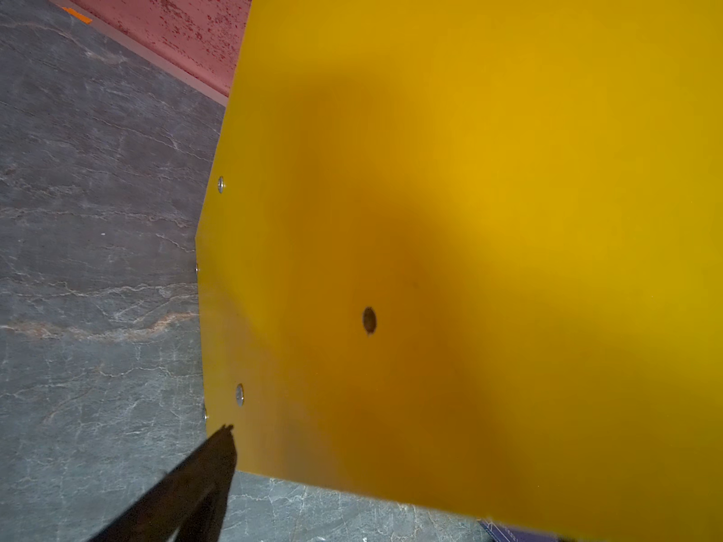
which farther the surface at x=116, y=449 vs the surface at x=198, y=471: the surface at x=116, y=449
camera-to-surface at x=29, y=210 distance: 10.8 in
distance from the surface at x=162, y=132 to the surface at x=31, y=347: 9.0 in
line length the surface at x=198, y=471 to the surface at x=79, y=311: 10.3 in
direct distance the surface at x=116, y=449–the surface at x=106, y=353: 2.7 in
